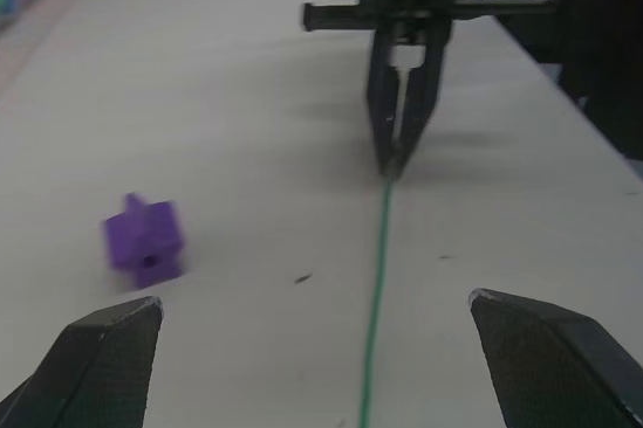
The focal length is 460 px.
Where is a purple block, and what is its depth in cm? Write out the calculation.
Pixel: (143, 235)
Endpoints: (108, 247), (180, 229)
Span in the image = sqrt((180 - 108)^2 + (247 - 229)^2) = 74 px
True span ≈ 3.6 cm
Distance = focal length * true span / span in the image = 460 * 3.6 / 74 = 22.4 cm
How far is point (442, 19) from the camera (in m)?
0.21
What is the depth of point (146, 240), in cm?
21.4
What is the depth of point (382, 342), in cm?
18.3
